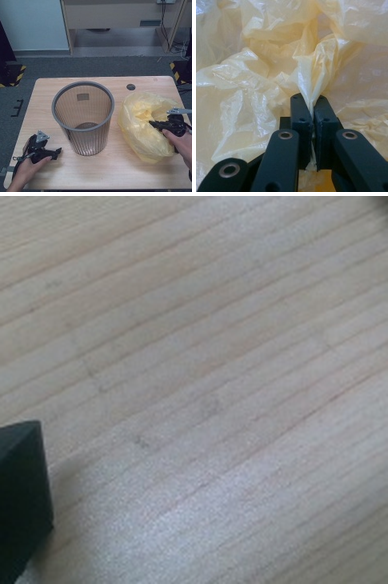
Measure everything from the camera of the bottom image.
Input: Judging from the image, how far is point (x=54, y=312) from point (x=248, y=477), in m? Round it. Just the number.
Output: 0.07
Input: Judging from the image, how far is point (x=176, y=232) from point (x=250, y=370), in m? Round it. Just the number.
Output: 0.05
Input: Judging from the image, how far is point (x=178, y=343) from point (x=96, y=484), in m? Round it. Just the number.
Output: 0.04
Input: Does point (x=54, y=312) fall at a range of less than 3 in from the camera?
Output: No
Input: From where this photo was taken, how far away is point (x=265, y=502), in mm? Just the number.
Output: 97
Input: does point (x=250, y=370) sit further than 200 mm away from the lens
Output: No
